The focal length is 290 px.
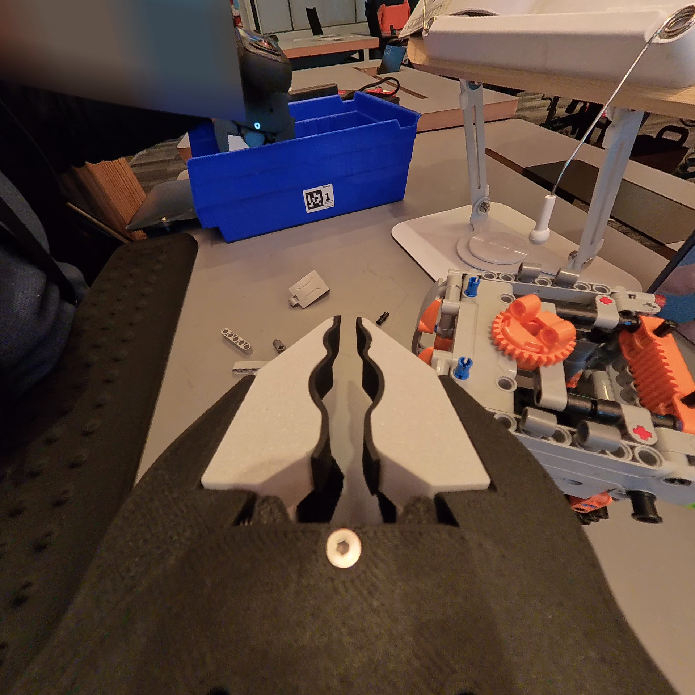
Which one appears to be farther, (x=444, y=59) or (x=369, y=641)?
(x=444, y=59)

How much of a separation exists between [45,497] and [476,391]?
24.2 centimetres

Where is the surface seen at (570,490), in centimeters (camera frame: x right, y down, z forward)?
(9.0, 5.8, 11.8)

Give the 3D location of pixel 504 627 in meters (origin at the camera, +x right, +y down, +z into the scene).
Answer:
(0.022, 0.040, 0.041)

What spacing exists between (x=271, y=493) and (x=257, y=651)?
2.6cm

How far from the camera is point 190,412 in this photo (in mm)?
224

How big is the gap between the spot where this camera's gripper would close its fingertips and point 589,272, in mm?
280

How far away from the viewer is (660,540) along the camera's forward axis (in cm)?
15.0

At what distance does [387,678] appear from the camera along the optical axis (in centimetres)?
3.7

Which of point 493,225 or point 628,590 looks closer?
point 628,590

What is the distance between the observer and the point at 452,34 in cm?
21.8

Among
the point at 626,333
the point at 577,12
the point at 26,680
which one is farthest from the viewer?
the point at 577,12

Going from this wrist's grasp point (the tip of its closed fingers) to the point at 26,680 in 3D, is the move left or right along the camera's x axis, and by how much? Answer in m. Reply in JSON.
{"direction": "left", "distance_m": 0.044}

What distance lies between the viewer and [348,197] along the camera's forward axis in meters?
0.403

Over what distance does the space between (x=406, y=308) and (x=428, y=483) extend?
0.232 metres

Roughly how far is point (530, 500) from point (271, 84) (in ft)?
1.173

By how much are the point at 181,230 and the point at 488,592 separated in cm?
50.6

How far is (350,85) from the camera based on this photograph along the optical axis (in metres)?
0.993

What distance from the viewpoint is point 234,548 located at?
49 millimetres

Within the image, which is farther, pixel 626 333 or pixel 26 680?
pixel 626 333

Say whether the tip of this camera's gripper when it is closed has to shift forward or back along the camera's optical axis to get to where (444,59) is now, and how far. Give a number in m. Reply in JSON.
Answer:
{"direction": "forward", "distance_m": 0.094}

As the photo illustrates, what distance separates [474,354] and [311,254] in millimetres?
283

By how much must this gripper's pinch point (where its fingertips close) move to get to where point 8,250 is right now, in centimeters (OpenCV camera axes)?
(-26.9, -6.2, 7.8)

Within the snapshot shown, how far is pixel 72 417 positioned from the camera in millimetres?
204

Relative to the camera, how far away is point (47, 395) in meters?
0.219

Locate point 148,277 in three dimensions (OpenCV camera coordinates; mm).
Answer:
(-215, -75, 315)

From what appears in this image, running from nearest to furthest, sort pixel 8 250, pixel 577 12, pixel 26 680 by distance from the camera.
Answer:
1. pixel 26 680
2. pixel 577 12
3. pixel 8 250
